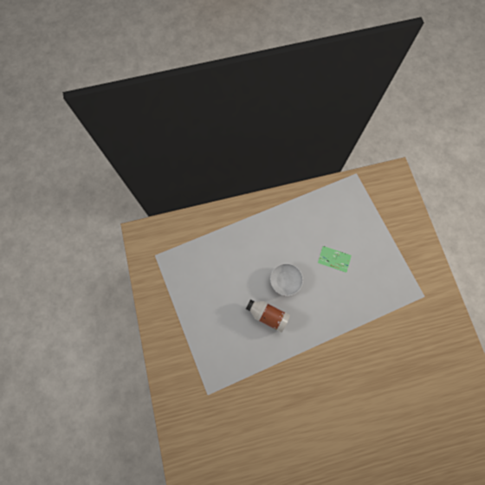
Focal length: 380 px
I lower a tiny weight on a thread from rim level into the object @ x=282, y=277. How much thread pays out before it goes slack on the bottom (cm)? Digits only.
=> 2.5
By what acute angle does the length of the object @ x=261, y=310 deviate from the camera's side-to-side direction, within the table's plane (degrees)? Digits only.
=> 27
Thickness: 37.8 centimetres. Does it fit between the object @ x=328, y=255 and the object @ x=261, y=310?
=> Nope
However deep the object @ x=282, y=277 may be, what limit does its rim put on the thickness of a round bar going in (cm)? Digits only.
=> 8.7
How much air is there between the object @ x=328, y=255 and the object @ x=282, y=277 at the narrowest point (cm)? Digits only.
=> 6.9
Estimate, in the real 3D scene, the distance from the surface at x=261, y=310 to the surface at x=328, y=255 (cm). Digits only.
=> 25.8
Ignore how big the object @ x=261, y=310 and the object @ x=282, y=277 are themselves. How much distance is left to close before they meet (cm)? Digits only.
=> 3.7
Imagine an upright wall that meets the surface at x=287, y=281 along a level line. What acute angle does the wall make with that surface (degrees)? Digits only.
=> 90
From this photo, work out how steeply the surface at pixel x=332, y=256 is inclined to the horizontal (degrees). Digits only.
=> 0
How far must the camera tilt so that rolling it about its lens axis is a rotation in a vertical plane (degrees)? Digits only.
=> 75
